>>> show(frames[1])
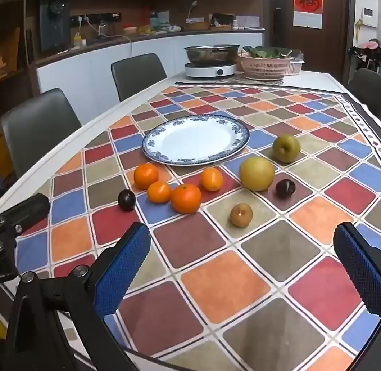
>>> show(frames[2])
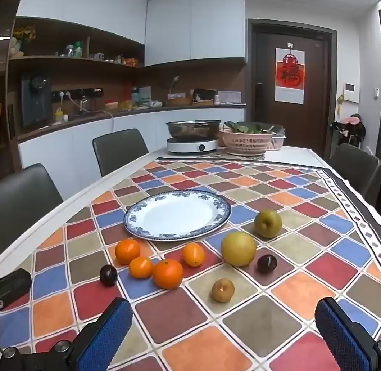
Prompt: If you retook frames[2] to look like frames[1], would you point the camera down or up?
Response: down

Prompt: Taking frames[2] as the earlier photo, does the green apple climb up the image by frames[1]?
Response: yes

